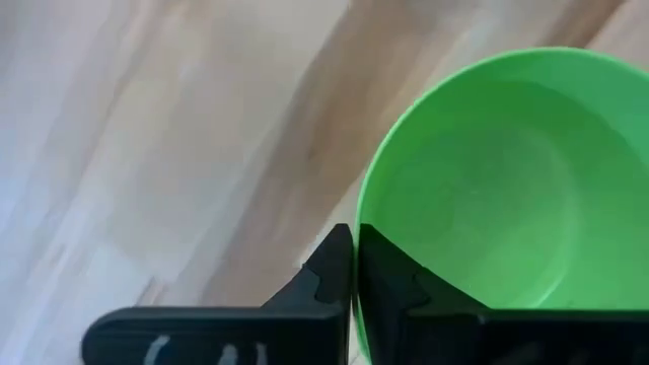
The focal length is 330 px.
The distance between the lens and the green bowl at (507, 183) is 0.136 m.
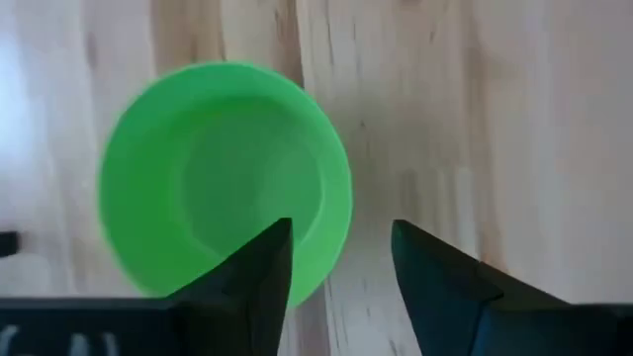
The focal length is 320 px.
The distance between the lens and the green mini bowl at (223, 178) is 0.198 m.
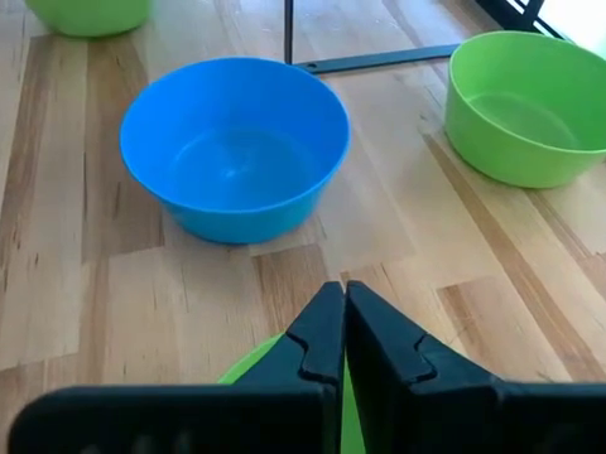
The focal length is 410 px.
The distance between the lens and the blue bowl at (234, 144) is 0.269 m.
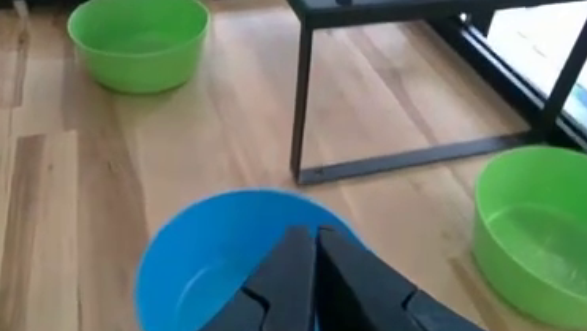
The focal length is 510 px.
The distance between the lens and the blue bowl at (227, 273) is 0.306 m.
